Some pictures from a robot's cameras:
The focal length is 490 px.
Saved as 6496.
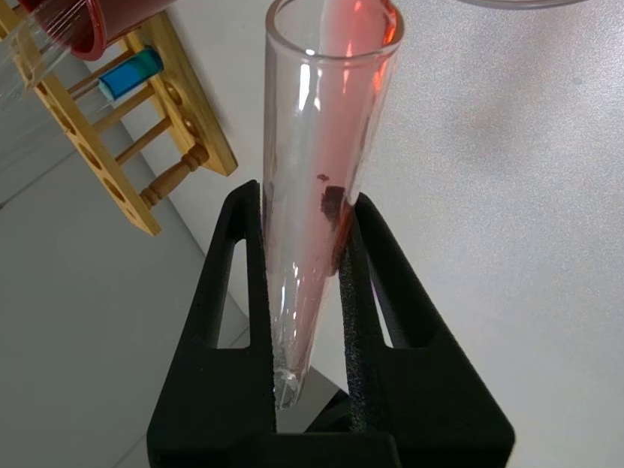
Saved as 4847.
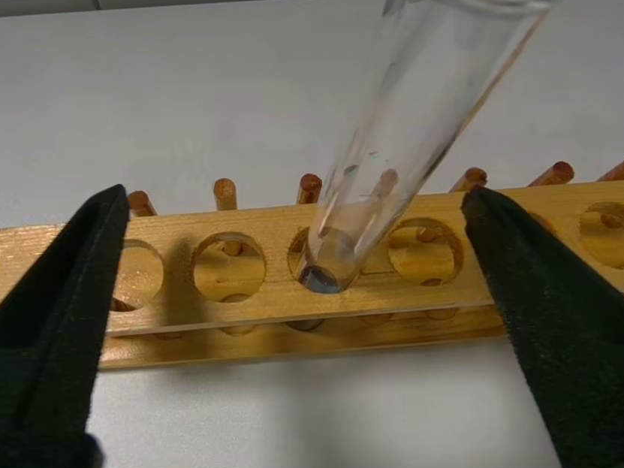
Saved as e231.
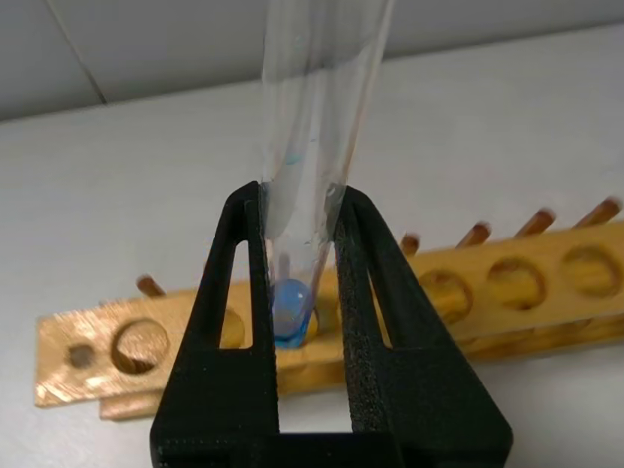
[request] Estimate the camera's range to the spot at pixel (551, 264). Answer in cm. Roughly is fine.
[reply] The spot at pixel (551, 264) sits about 20 cm away.
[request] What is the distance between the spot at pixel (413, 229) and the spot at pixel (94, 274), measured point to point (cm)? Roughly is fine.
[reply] My estimate is 20 cm.
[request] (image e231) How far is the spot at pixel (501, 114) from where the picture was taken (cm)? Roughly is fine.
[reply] Roughly 35 cm from the viewpoint.
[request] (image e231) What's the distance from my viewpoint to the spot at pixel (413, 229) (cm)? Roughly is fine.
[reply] 31 cm, roughly.
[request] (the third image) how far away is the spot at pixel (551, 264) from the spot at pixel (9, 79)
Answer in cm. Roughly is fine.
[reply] 36 cm
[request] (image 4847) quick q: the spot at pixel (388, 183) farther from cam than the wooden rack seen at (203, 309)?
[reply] no
